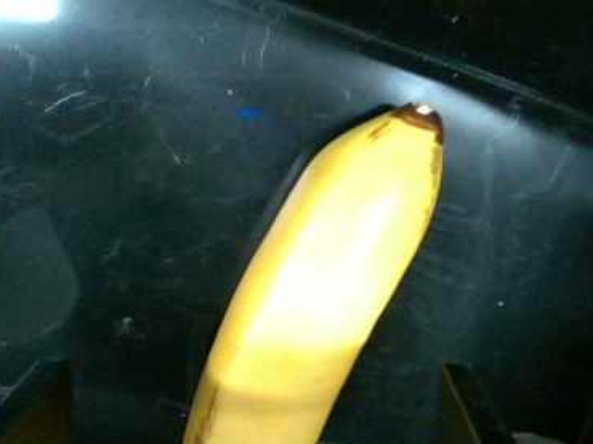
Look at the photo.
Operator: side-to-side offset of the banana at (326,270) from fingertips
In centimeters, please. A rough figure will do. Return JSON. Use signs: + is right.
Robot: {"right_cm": 2}
